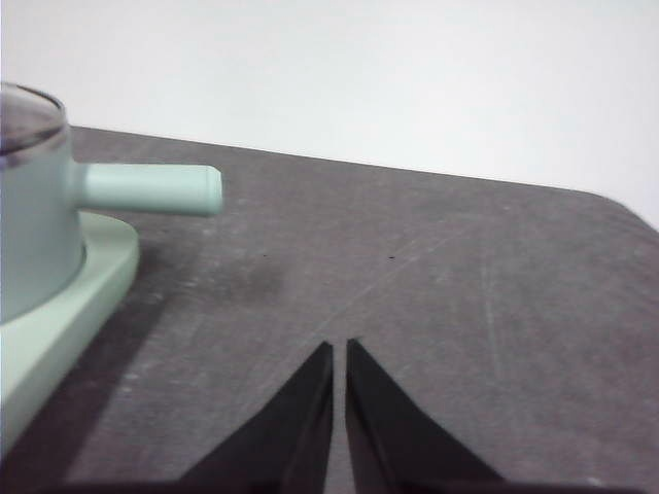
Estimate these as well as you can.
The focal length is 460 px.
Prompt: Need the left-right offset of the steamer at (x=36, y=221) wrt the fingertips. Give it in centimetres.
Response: The lateral shift required before the jaws line up with the steamer at (x=36, y=221) is 15.4 centimeters left.

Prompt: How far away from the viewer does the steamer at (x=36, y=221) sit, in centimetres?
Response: The distance from the camera to the steamer at (x=36, y=221) is 23.8 centimeters.

